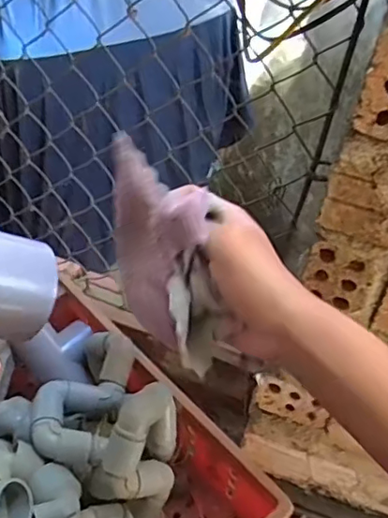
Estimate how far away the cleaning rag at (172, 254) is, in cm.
39.7
